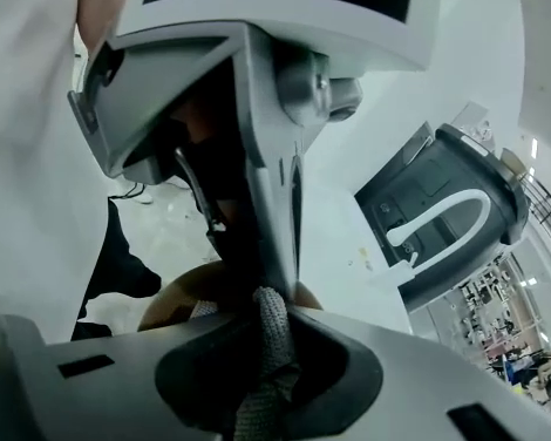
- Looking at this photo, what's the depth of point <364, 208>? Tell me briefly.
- Looks like 89.2 cm.
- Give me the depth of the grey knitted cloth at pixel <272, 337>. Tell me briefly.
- About 6.7 cm from the camera.
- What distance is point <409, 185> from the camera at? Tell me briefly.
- I'd say 68.0 cm.
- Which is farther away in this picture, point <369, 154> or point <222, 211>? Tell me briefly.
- Farther: point <369, 154>
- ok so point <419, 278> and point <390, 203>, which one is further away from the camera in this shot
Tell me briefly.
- Point <390, 203>, by depth.
